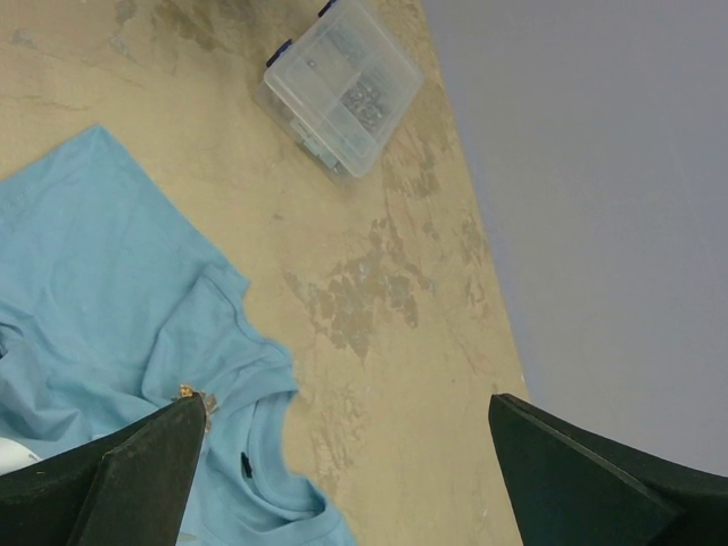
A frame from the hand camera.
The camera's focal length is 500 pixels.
Q: The spot at pixel (400,464) is how far from the camera, in m? A rough figure will do. Just the number.
A: 0.48
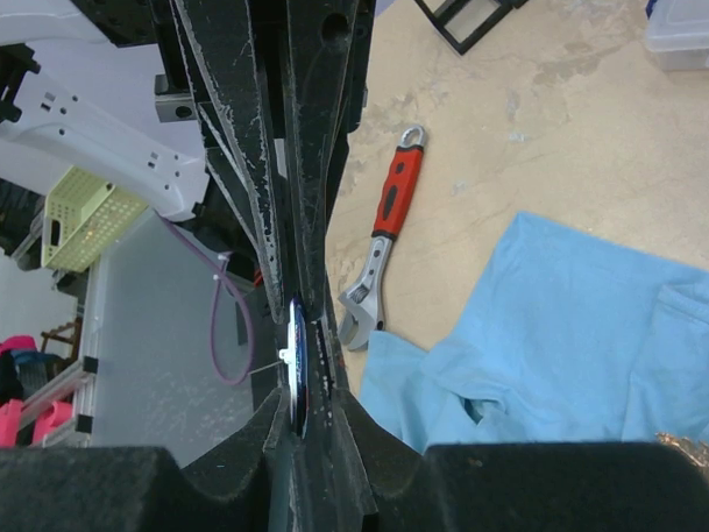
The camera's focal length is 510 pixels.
Q: The spot at pixel (241,337) is how far from the camera, in m? A rough figure will do. Just the number.
A: 0.64
